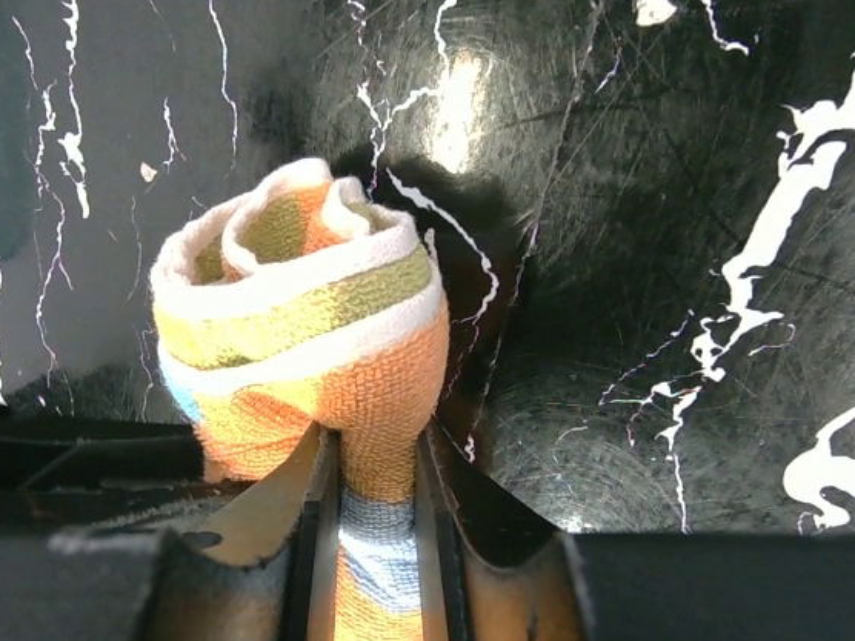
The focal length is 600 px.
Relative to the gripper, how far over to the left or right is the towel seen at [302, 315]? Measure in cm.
1.3 centimeters left.
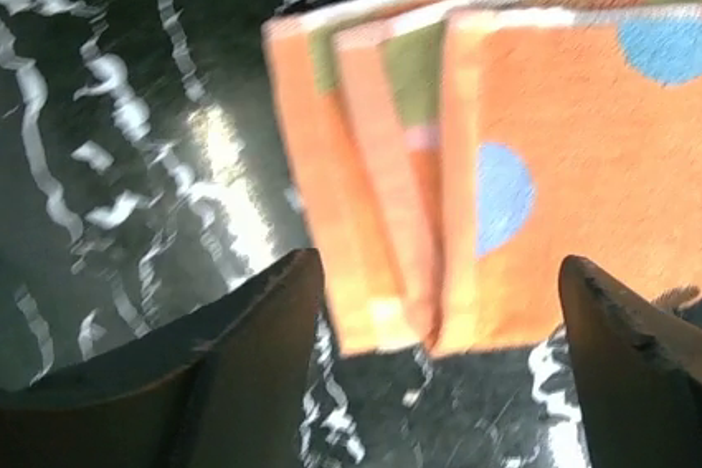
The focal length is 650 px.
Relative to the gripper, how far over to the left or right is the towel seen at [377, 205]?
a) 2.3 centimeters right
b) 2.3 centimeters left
b
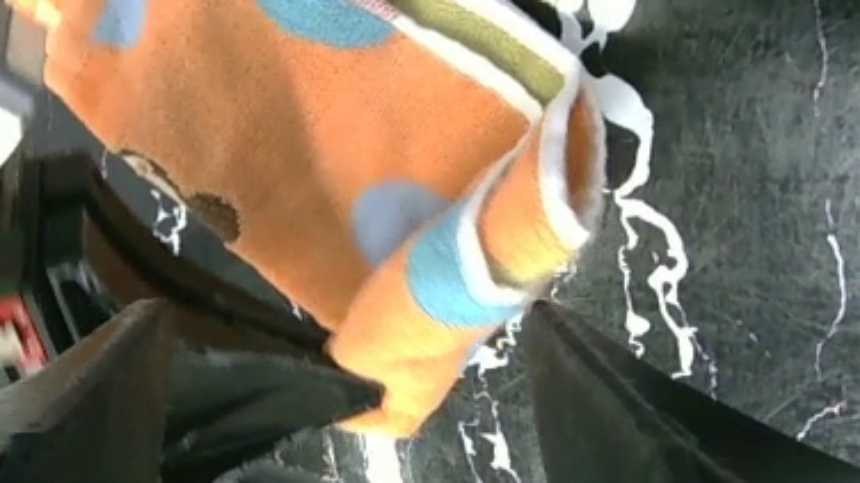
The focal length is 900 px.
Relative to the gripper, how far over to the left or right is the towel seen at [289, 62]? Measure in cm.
1.9 centimeters left.
